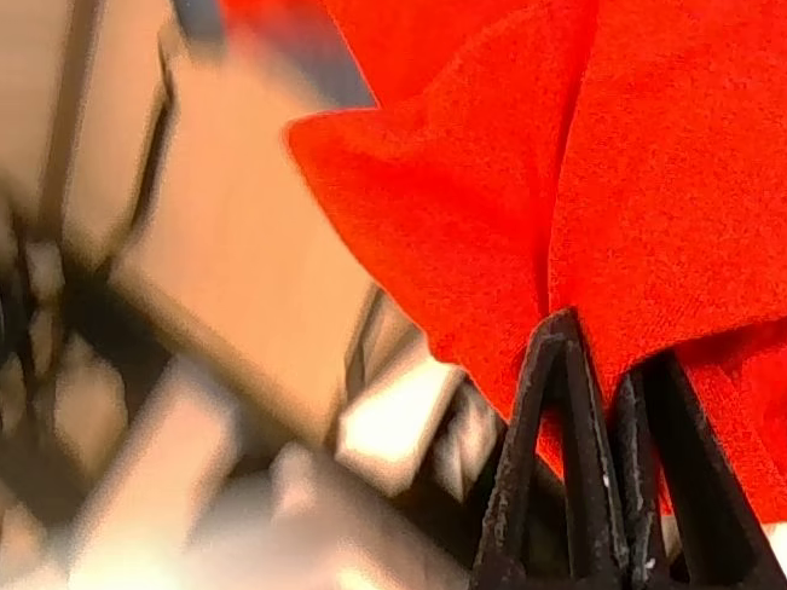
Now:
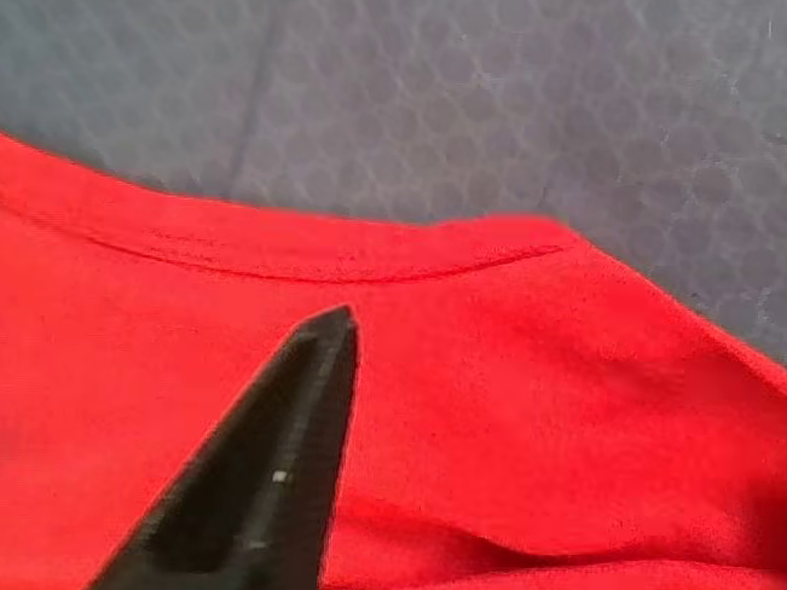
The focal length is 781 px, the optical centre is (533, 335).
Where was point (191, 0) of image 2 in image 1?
out of view
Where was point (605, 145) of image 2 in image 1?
out of view
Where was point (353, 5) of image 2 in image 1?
out of view
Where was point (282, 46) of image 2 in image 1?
out of view
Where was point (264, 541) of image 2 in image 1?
on the gripper
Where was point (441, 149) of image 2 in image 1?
out of view
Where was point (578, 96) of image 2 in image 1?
out of view
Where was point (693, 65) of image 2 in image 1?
out of view
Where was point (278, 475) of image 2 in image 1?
on the gripper
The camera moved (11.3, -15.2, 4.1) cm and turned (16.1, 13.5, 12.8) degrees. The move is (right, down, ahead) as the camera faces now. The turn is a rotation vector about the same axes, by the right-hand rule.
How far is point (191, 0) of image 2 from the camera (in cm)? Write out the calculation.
Match in image 1: out of view, so can't triangulate
Depth ≈ 15.5 cm
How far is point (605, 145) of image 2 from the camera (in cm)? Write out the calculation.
Match in image 1: out of view, so can't triangulate
Depth ≈ 13.9 cm
